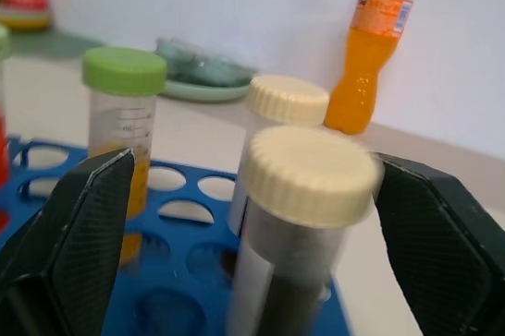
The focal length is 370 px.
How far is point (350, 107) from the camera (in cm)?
48.0
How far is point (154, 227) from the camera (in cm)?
16.1
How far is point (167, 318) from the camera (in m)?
0.126
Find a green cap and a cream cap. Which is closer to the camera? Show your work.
Green cap: pixel (121, 71), depth ~ 13.6 cm
Cream cap: pixel (308, 176), depth ~ 7.7 cm
Compare the depths: 7.7 < 13.6
Answer: cream cap
